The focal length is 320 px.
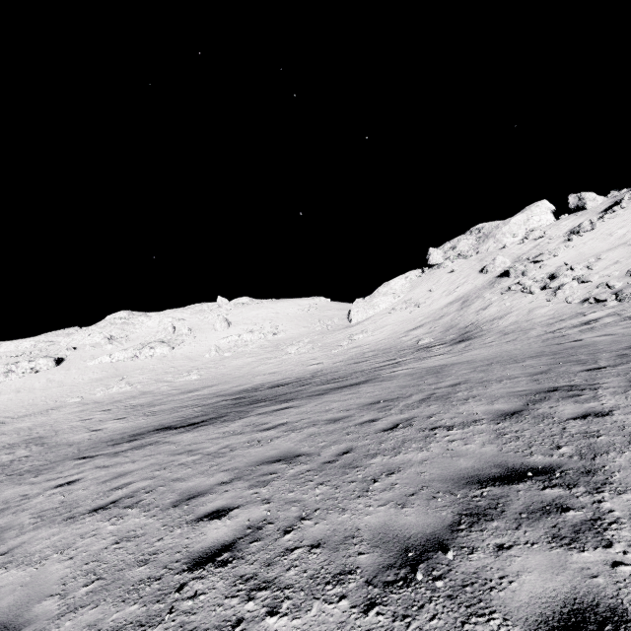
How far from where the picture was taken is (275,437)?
820 cm

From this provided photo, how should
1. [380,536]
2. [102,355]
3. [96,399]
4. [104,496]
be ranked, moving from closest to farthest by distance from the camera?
[380,536] → [104,496] → [96,399] → [102,355]

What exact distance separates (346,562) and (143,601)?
6.60 feet

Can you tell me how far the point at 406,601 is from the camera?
2.25 meters

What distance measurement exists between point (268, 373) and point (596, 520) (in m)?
31.0

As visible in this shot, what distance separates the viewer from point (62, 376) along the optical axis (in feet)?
139

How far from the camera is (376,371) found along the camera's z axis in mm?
19547

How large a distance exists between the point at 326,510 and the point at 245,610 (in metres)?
1.41

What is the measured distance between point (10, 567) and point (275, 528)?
4.31 m

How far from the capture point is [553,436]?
175 inches

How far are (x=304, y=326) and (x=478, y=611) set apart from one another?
4982 cm

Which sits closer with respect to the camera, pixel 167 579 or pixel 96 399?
pixel 167 579

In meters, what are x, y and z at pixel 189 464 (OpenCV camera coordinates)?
(-3.00, 3.57, 7.53)

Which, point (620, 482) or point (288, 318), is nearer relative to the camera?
point (620, 482)

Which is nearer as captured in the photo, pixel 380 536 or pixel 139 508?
pixel 380 536

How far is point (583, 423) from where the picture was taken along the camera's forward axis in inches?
183

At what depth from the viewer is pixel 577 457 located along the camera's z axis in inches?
145

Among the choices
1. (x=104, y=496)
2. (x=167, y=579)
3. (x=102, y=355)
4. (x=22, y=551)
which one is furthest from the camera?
(x=102, y=355)

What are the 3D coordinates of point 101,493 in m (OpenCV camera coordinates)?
(-4.79, 3.97, 7.05)

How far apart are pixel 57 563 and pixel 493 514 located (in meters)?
5.61

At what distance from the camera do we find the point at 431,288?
147 ft

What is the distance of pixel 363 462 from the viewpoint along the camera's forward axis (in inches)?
197

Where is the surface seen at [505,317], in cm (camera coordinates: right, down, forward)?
(1569, 20, 2608)
